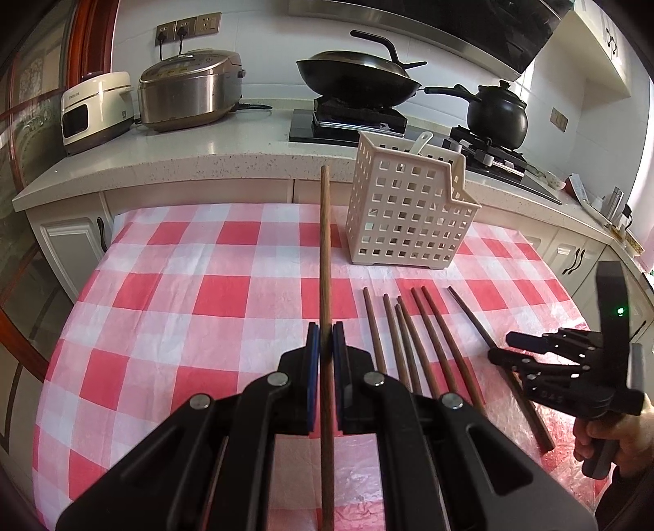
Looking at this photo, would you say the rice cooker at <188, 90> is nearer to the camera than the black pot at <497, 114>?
yes

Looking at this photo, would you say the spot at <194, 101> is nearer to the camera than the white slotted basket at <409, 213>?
no

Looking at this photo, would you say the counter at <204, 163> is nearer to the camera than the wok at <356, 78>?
yes

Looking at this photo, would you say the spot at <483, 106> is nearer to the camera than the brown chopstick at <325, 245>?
no

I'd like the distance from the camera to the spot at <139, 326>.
8.0 inches

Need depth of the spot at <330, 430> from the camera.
4.1 inches

